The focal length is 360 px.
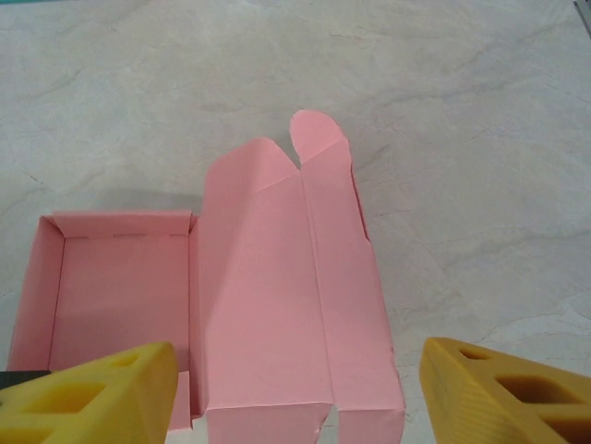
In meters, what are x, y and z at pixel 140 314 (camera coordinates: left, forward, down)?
(0.124, 0.298, 0.075)

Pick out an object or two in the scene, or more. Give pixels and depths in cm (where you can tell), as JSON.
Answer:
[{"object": "open tray", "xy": [120, 296], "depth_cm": 30.3}, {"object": "long lid panel", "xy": [286, 296]}]

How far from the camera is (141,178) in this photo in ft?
1.151

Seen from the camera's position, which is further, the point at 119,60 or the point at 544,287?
the point at 119,60

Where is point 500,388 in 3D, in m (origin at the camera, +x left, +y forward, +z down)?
(-0.038, 0.065, 0.030)

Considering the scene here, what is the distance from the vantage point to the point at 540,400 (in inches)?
2.77

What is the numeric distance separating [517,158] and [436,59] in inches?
5.46

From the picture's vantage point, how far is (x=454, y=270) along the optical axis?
305mm

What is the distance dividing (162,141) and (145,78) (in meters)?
0.089

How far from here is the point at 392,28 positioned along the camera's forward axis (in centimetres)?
41.1

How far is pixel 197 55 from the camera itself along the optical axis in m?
0.408

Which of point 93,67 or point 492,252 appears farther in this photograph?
point 93,67

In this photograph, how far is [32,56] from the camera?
41.7cm

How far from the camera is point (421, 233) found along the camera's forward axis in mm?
318

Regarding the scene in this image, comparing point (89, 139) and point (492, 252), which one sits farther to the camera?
point (89, 139)

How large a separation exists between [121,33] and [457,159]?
403mm

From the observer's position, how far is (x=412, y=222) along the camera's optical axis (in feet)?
1.057
